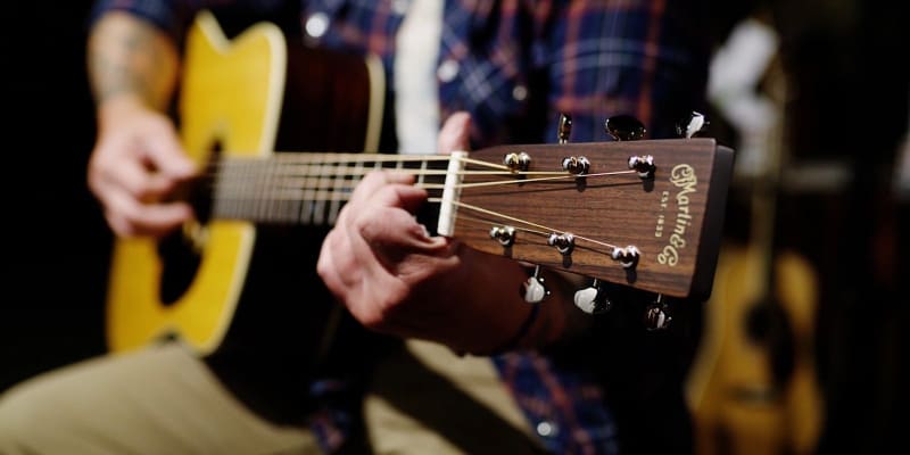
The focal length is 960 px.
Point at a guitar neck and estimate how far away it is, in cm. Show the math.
Position in the image: (522, 203)
Endpoints: (208, 180), (718, 216)
Span in pixels = √((718 - 208)² + (216 - 180)²) = 511 px
Real span ≈ 26.9 cm
Depth = focal length · real span / span in pixels = 960 · 26.9 / 511 = 50.5 cm
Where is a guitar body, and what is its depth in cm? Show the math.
Position in the image: (237, 127)
Endpoints: (138, 346), (305, 49)
Span in pixels = √((305 - 138)² + (346 - 49)²) = 341 px
Real span ≈ 28.8 cm
Depth = focal length · real span / span in pixels = 960 · 28.8 / 341 = 81.1 cm
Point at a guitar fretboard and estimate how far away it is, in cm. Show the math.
Position in the image: (304, 184)
Endpoints: (208, 196), (445, 166)
Span in pixels = √((445 - 208)² + (196 - 166)²) = 239 px
Real span ≈ 17.1 cm
Depth = focal length · real span / span in pixels = 960 · 17.1 / 239 = 68.7 cm
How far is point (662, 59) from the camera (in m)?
0.640
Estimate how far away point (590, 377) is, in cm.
67.6
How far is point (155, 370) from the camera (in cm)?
84.0
